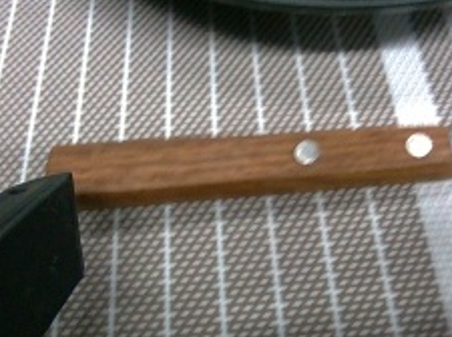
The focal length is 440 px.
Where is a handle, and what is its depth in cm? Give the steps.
Pixel: (141, 171)
Opposite edges: (248, 137), (252, 195)
Size in the image = sqrt((252 - 248)^2 + (195 - 137)^2) = 58 px
Real size ≈ 1.4 cm
Distance from the camera = focal length * real size / size in the image = 440 * 1.4 / 58 = 10.6 cm
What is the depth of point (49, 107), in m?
0.12
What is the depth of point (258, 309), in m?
0.10
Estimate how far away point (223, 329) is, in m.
0.10
